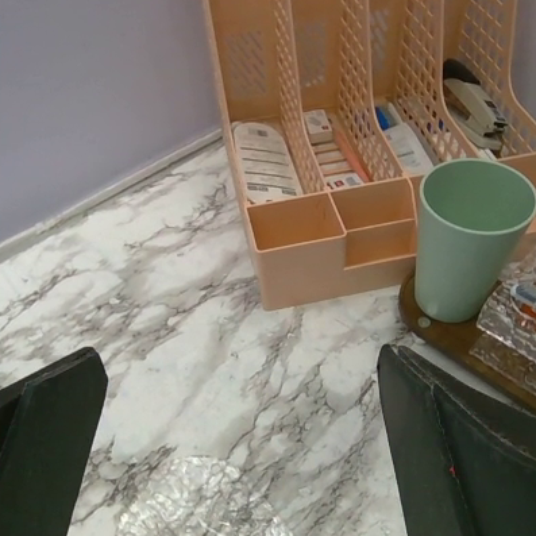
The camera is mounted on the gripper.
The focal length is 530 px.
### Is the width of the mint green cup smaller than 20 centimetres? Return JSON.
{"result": true}

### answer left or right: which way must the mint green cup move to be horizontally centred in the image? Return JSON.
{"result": "left"}

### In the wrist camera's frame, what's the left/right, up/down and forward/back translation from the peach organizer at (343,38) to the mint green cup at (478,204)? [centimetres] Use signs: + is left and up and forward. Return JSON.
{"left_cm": -8.6, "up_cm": -23.1, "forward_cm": -18.8}

